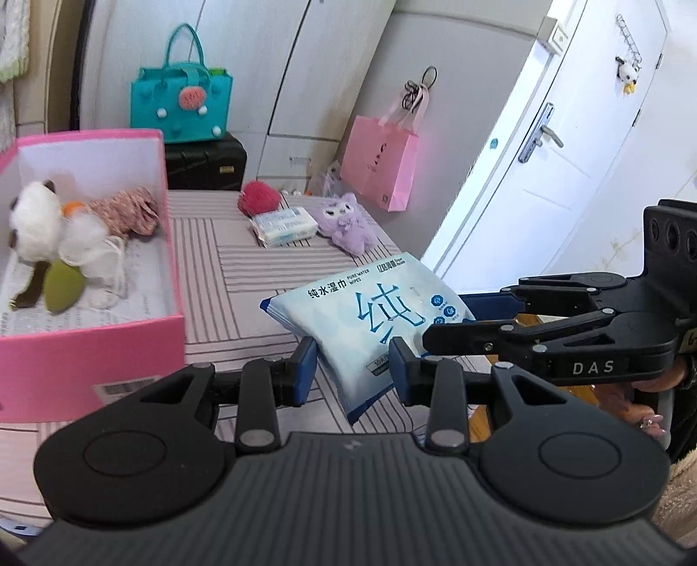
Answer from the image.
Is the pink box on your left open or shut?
Open

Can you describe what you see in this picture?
Black gripper jaws are at a pale blue and white packet with Chinese writing, above a striped surface that also holds an open pink box of small items, a purple plush toy and a smaller packet, with bags, white cabinets and a white door behind.

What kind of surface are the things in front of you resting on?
A light surface with dark stripes

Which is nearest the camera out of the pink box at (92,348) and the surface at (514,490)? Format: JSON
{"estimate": "surface at (514,490)"}

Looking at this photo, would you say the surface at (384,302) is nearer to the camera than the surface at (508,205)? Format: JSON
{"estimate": true}

